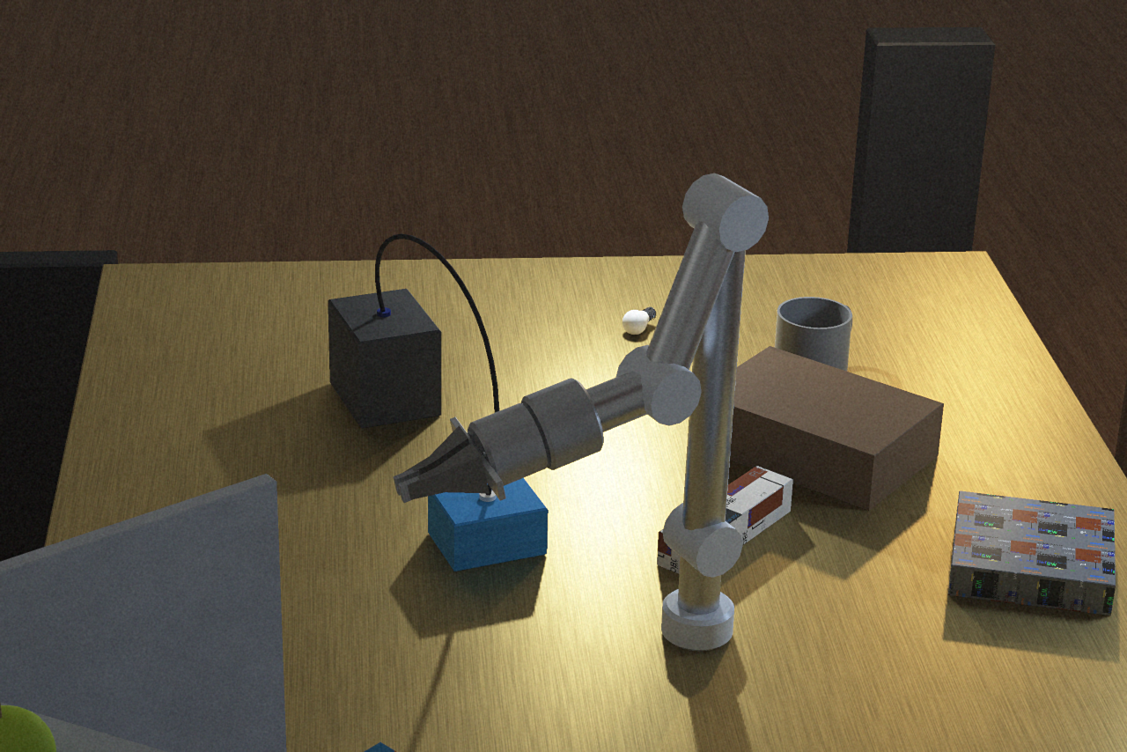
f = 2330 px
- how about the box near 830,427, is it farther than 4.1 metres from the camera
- no
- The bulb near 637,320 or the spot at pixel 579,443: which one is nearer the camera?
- the spot at pixel 579,443
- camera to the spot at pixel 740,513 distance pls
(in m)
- ~2.41 metres
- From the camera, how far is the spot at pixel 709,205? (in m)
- ~2.06 metres
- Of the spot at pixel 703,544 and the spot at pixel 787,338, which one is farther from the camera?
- the spot at pixel 787,338
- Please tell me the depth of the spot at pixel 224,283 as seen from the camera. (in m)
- ~2.98 metres
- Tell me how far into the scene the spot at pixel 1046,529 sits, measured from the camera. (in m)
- ~2.40 metres
